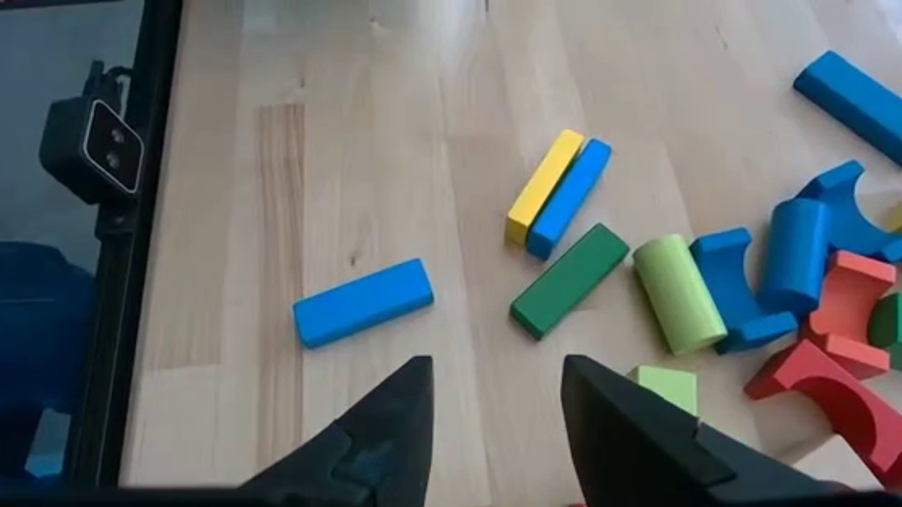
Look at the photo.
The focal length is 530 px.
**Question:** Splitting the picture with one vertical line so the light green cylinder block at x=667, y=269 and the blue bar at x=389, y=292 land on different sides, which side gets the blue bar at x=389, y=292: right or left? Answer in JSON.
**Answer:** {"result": "left"}

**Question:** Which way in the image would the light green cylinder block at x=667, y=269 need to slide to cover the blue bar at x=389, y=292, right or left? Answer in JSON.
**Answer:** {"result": "left"}

